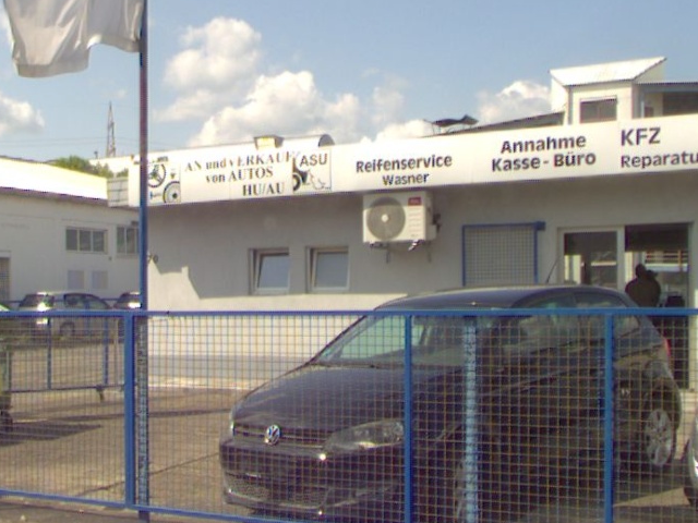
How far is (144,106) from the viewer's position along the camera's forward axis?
20.4 ft

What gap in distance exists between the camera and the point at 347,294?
52.0 feet

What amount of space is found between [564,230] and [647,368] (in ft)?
32.4

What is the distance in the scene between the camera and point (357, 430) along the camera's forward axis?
20.4ft

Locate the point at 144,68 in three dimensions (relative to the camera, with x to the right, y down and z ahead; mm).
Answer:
(-1201, -1083, 6189)

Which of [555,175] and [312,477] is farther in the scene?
[555,175]

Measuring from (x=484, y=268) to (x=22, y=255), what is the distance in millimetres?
20943

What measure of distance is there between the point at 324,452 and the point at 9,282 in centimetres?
2807

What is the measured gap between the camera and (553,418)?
522 centimetres

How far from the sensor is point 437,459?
5.96 meters

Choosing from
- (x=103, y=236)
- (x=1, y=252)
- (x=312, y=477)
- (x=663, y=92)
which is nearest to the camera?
(x=312, y=477)

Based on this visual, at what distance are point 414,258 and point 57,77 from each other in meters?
9.86

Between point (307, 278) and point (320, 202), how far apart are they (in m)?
1.10

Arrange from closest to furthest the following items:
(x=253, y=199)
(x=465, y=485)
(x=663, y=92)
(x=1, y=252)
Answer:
1. (x=465, y=485)
2. (x=253, y=199)
3. (x=1, y=252)
4. (x=663, y=92)

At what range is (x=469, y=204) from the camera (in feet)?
49.8

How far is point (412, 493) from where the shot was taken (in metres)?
5.46

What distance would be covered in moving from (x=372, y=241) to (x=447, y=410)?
31.5 feet

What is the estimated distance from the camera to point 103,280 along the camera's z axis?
119ft

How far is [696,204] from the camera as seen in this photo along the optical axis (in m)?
14.1

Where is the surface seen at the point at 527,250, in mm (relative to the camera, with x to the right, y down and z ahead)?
(2304, -136, 14859)

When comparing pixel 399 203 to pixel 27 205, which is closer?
pixel 399 203

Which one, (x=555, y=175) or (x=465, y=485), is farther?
(x=555, y=175)

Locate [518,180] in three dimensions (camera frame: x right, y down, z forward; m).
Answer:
(2.09, -0.97, 14.19)
